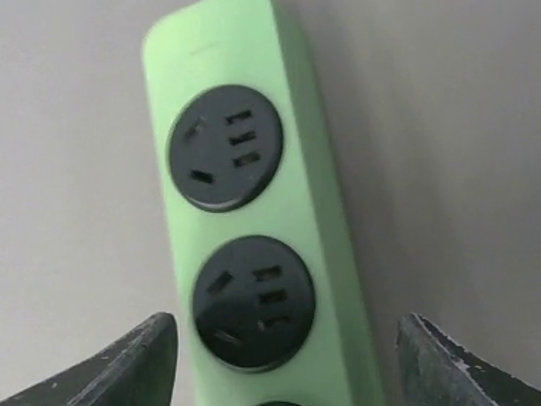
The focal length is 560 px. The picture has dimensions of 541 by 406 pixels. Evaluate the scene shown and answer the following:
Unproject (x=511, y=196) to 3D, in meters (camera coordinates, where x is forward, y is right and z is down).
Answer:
(0.156, 0.069, -0.002)

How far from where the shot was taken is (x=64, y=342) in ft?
0.797

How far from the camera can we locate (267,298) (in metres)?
0.148

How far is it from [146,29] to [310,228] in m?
0.120

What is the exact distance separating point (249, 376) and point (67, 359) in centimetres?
12.7

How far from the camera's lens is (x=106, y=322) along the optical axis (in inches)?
9.11

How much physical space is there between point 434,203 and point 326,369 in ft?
0.202

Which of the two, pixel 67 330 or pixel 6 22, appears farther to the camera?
pixel 6 22

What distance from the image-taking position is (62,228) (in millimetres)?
244

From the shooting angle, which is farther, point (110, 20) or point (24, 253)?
point (24, 253)

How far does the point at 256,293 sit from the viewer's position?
0.489ft

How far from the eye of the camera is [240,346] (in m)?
0.147

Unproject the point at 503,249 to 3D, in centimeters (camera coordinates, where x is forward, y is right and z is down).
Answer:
(15.7, 6.7, 1.3)

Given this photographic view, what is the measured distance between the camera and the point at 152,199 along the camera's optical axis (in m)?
0.220

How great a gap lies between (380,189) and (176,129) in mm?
65

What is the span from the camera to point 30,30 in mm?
255

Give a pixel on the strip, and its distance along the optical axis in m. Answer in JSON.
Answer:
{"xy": [257, 288], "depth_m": 0.149}

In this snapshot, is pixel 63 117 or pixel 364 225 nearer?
pixel 364 225
